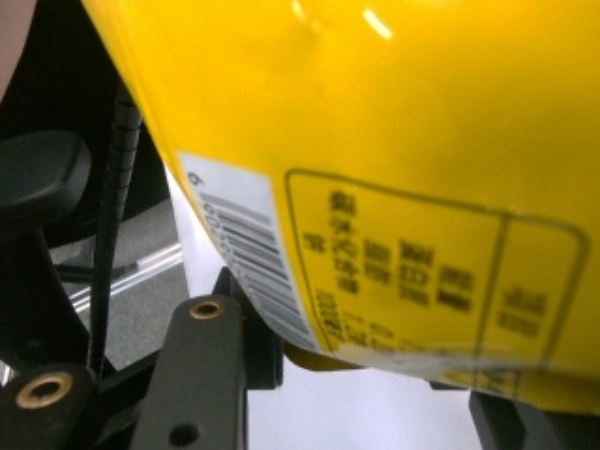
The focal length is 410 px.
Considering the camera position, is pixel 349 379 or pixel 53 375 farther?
pixel 349 379

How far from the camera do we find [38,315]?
0.941 ft

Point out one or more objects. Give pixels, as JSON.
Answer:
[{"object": "bag", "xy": [475, 141]}]

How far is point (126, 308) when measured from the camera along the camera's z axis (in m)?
1.13

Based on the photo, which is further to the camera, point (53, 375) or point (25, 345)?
point (25, 345)

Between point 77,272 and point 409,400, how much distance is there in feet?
3.95

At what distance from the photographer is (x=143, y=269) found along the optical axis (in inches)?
47.61

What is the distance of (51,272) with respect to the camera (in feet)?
0.92

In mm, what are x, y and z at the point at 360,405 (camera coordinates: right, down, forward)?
(26, 78, 175)

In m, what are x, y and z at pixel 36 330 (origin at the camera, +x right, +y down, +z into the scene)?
(-0.187, 0.075, 0.291)

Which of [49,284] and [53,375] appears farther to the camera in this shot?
[49,284]

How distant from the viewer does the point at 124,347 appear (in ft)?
3.45

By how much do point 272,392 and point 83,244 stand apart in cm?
130.8

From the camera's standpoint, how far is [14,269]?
259 millimetres

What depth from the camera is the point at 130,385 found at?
0.248 ft

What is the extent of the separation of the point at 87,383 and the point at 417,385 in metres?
0.14

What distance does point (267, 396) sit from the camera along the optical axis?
0.630 ft

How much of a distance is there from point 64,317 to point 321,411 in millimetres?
219
